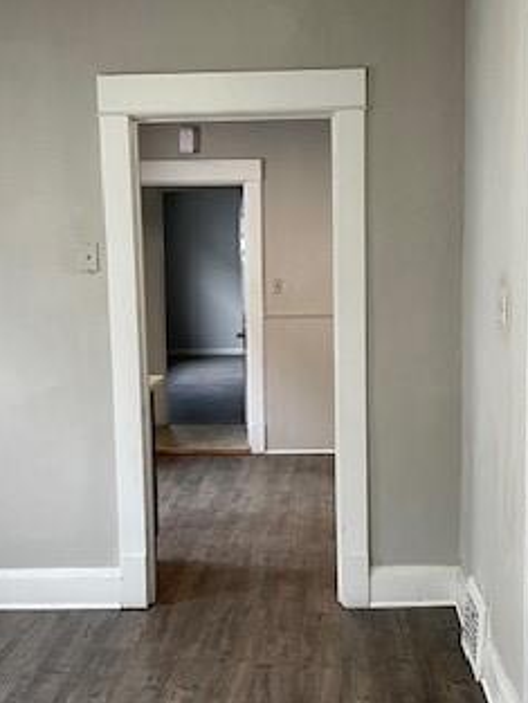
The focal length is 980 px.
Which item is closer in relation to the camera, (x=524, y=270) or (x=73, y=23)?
(x=524, y=270)

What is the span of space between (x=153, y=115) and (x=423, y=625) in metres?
2.21

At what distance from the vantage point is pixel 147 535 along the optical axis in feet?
13.1

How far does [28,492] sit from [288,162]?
3.45 metres

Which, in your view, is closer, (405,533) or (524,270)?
(524,270)

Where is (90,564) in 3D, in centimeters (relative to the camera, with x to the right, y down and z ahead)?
(-71, 87, 401)

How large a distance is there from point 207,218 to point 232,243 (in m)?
0.47

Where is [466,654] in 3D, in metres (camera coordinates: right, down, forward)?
(0.71, 1.07, 3.40)

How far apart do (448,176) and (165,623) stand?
6.74 feet

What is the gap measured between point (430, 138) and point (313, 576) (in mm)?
1945

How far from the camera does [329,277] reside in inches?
263

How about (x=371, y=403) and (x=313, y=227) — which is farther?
(x=313, y=227)

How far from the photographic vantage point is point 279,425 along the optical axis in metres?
6.88

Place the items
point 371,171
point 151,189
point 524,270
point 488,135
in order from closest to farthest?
point 524,270 → point 488,135 → point 371,171 → point 151,189

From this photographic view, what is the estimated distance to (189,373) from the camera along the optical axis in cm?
1145

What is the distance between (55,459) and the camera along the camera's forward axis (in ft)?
13.1

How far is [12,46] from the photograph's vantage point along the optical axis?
3806 millimetres

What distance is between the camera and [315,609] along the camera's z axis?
12.9 ft

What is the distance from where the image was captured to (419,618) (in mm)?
3802

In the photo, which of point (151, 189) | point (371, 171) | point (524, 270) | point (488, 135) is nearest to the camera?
point (524, 270)

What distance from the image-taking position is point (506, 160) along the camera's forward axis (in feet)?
9.32

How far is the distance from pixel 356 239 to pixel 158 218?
4668 millimetres

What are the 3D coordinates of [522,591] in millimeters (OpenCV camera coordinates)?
(690, 642, 2589)
